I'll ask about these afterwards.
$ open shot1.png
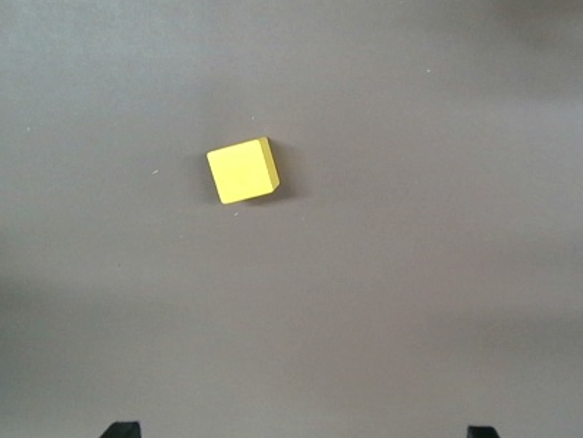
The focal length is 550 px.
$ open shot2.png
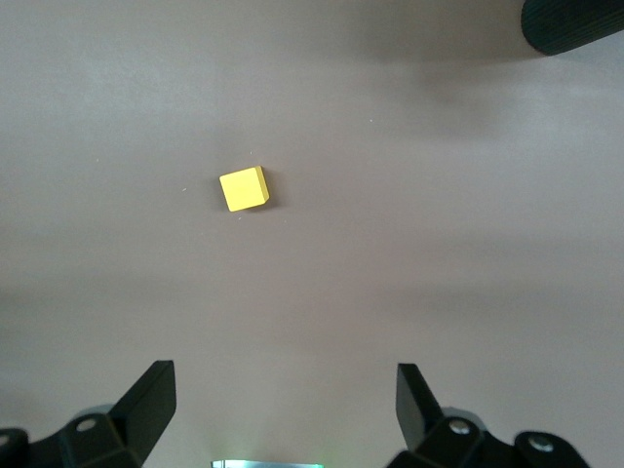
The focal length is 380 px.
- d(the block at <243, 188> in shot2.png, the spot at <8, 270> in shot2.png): 16.1 inches
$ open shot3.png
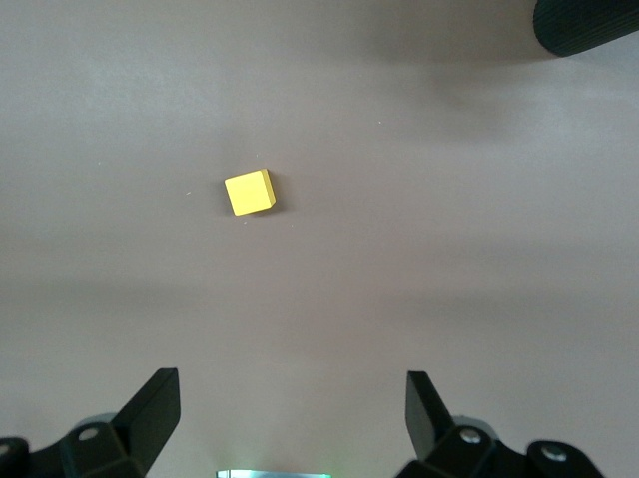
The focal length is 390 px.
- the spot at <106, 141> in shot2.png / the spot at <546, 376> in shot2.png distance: 29.9 inches
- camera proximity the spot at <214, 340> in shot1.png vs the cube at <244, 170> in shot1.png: the cube at <244, 170> in shot1.png
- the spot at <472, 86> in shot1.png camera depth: 20.1 inches
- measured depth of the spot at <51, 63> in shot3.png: 20.1 inches
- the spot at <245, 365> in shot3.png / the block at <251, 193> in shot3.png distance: 11.0 inches
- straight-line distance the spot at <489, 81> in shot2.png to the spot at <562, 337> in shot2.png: 15.9 inches
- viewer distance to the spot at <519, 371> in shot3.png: 23.4 inches
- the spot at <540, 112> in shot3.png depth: 20.1 inches
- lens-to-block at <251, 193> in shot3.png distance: 19.5 inches
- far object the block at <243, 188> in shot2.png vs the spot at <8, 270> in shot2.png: the spot at <8, 270> in shot2.png
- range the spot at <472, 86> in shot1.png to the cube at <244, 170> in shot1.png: 9.0 inches
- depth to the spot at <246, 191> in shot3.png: 19.5 inches
